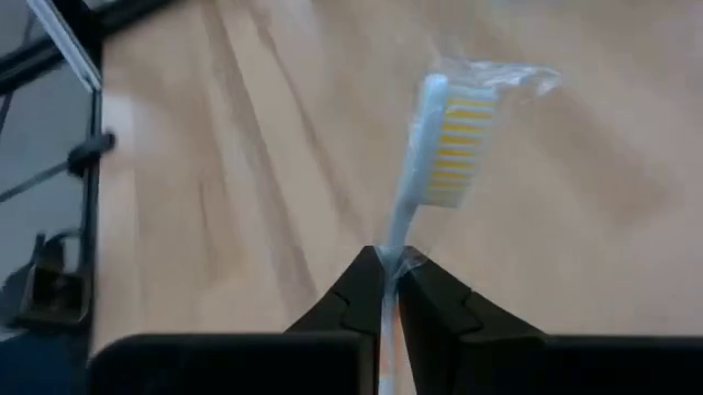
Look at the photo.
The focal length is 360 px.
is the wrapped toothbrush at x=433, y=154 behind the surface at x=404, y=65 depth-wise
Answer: no
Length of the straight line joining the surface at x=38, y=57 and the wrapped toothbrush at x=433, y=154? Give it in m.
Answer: It comes to 0.68 m.
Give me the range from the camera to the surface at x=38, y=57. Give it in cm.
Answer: Roughly 52 cm from the viewpoint.
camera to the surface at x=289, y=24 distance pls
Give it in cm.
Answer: Depth: 41 cm.
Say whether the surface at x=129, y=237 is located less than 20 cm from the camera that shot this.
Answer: no
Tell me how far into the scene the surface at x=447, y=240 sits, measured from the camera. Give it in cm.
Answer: That's 24 cm.
